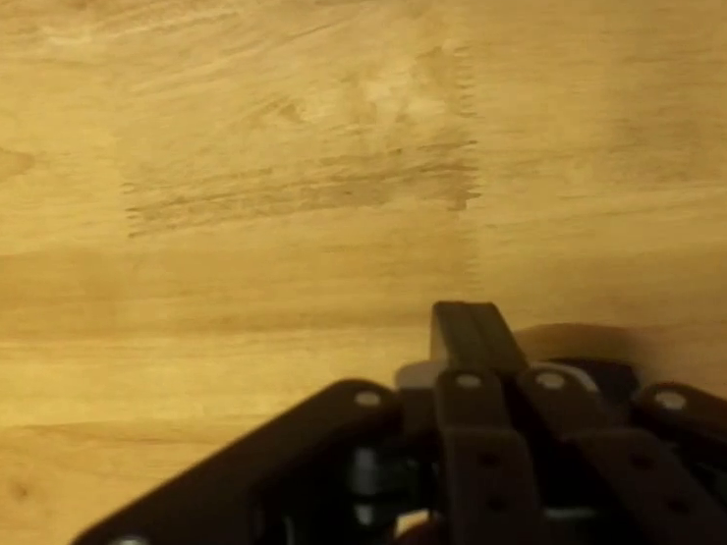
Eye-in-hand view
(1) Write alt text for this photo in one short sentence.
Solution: A dark mechanical gripper reaches over a light wooden surface.
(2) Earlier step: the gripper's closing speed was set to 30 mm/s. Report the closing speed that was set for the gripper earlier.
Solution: 30 mm/s
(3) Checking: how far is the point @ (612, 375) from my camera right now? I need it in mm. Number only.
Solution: 275
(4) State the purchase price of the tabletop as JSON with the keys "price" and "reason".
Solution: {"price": null, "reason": "can't tell the price from a photo"}
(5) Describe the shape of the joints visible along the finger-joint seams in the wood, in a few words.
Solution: Jagged, zigzag teeth
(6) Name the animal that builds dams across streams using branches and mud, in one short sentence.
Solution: The beaver builds dams from branches and mud.
